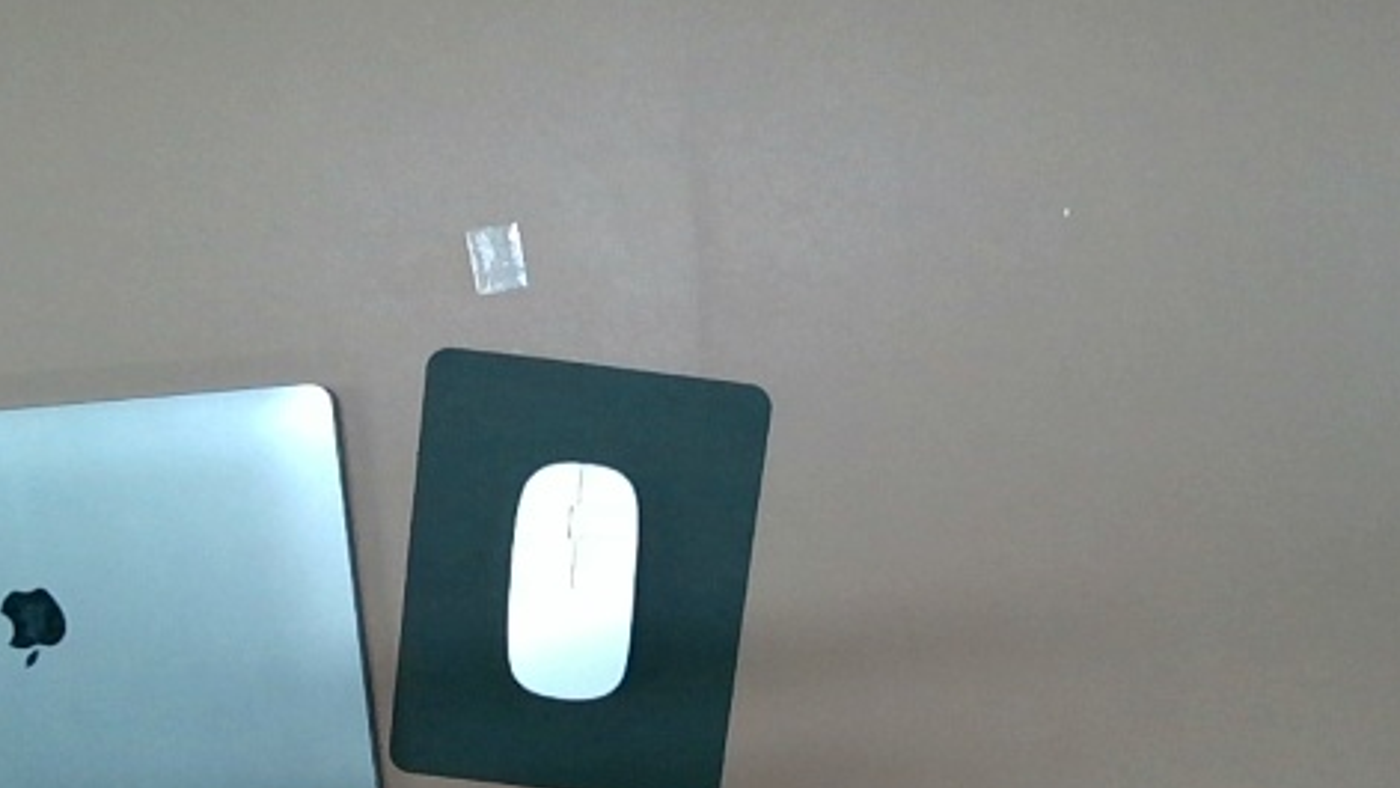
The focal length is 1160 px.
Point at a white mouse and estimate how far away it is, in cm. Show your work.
Location: (575, 533)
Opposite edges: (564, 700), (581, 466)
Size in the image = √((581 − 564)² + (700 − 466)²) = 235 px
True size ≈ 11.3 cm
Distance = focal length × true size / size in the image = 1160 × 11.3 / 235 = 55.8 cm
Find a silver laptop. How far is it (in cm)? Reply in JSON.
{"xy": [31, 622], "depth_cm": 54.6}
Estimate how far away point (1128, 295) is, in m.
0.534
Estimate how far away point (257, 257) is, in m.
0.533
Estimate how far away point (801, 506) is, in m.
0.548
